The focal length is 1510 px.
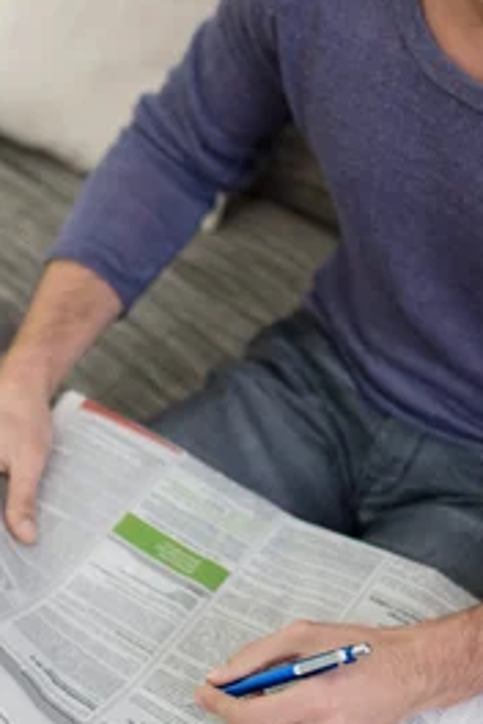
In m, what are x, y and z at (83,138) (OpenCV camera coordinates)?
(-0.18, -0.26, 1.75)

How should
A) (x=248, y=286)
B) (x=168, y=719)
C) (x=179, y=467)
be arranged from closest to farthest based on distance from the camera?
(x=168, y=719), (x=179, y=467), (x=248, y=286)

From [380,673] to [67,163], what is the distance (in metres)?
0.94

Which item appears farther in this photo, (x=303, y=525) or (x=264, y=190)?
(x=264, y=190)

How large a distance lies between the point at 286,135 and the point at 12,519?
29.0 inches

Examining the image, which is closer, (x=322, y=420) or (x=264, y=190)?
(x=322, y=420)

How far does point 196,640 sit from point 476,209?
1.31 feet

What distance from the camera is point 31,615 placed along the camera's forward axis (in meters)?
1.09

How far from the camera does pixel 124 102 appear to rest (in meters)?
1.73

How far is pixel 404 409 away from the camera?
4.41 feet

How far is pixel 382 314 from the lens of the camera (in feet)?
4.41

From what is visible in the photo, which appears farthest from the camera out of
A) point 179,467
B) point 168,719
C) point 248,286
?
point 248,286

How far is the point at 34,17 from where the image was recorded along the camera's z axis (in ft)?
5.75

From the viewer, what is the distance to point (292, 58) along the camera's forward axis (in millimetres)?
1273

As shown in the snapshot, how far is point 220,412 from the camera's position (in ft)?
4.42

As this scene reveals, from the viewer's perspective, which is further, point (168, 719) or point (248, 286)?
point (248, 286)

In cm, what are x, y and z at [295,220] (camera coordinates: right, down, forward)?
(6, -16, 175)

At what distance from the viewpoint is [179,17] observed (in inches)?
66.2

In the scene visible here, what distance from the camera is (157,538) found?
46.0 inches

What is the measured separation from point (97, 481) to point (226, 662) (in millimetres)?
198

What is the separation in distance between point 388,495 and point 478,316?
0.18m

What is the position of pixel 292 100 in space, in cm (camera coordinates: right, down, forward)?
(4, -23, 131)

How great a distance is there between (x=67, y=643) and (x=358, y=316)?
45cm
